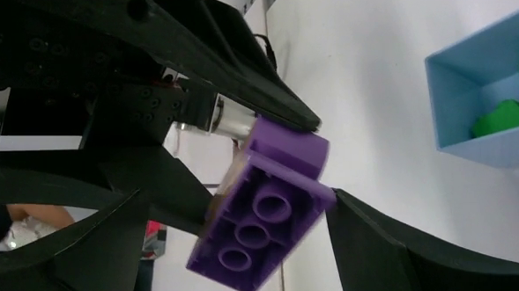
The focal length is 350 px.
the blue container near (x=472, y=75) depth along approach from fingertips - 12.9 centimetres.
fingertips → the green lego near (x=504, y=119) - 20.0 centimetres.
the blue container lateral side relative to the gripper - Right.
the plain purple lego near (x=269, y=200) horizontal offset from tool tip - 1.2 centimetres to the right.
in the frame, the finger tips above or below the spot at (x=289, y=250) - Above.
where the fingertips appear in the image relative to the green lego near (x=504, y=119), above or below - Below.
